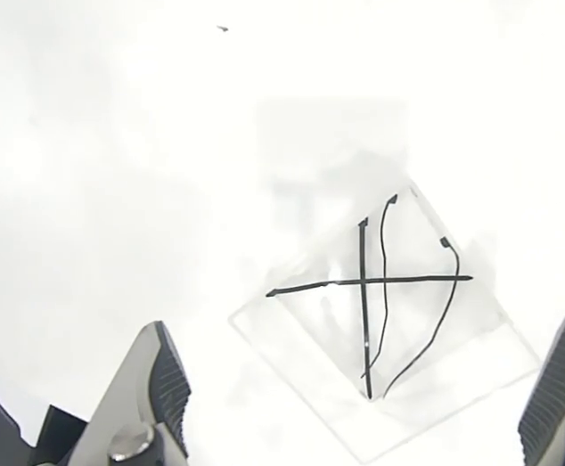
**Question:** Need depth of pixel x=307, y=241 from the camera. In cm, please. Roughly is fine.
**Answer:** roughly 20 centimeters

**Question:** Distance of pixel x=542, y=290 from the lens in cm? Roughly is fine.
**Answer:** roughly 17 centimeters

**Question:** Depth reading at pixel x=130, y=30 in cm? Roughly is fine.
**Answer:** roughly 20 centimeters

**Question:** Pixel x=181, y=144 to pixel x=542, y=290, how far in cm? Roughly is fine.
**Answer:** roughly 18 centimeters

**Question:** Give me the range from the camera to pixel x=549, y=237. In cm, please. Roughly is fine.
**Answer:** roughly 16 centimeters

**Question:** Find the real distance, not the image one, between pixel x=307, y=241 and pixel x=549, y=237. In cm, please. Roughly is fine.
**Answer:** roughly 11 centimeters

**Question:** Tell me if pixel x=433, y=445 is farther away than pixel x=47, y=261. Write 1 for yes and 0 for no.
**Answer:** 0

